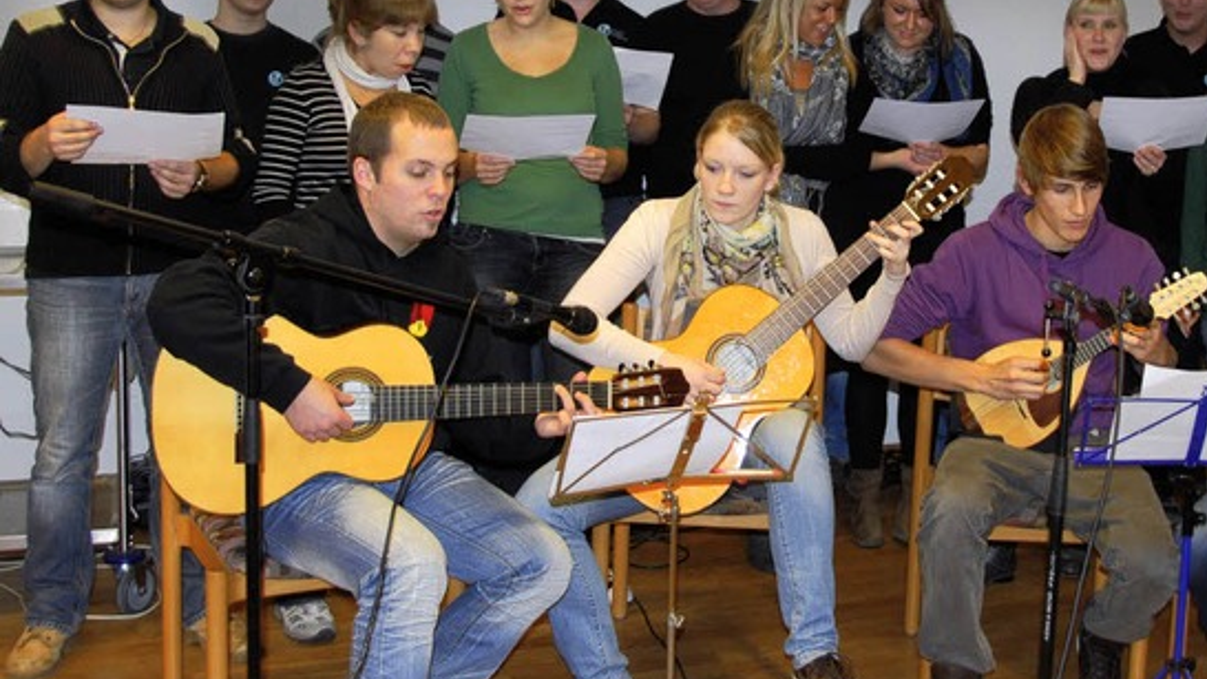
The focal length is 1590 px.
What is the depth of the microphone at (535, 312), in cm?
257.4
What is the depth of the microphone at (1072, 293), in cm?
285.0
